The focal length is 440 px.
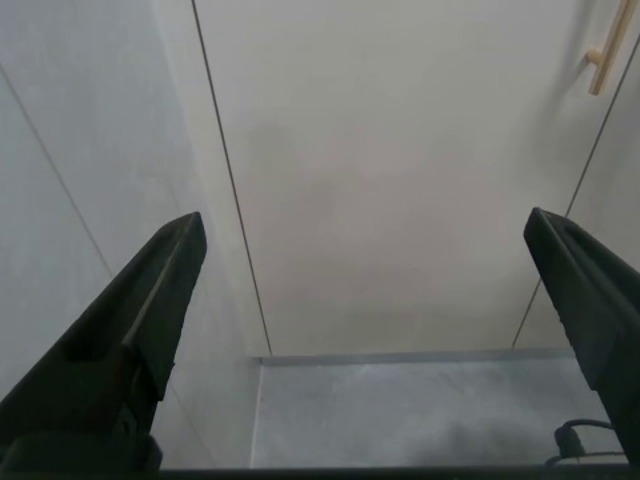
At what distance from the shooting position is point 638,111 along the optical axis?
0.41 metres

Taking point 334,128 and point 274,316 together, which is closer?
point 334,128

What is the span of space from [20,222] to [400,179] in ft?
1.20

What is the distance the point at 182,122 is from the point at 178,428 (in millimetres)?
289

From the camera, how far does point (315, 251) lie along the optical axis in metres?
0.56

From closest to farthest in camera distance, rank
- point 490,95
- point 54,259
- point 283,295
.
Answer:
1. point 54,259
2. point 490,95
3. point 283,295

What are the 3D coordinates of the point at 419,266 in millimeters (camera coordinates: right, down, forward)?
(134, 35, 577)

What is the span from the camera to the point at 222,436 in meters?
0.53

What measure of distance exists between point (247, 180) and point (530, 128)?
303 mm

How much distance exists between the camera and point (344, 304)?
0.63m

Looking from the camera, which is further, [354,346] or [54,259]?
[354,346]

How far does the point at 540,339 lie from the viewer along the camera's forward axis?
0.69m

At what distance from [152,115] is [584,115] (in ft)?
1.33

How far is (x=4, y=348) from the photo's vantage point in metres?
0.19

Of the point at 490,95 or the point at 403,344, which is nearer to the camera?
the point at 490,95

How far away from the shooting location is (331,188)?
0.49 meters

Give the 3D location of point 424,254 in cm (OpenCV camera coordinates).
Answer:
(13.7, 1.8, 56.1)

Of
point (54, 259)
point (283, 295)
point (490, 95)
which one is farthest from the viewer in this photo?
point (283, 295)

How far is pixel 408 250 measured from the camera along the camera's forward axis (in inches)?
21.87

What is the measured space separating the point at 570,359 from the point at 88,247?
0.80 meters

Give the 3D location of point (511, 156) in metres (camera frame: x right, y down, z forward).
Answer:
(0.206, -0.089, 0.458)

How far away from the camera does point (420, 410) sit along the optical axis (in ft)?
2.36

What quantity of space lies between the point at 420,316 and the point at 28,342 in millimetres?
540
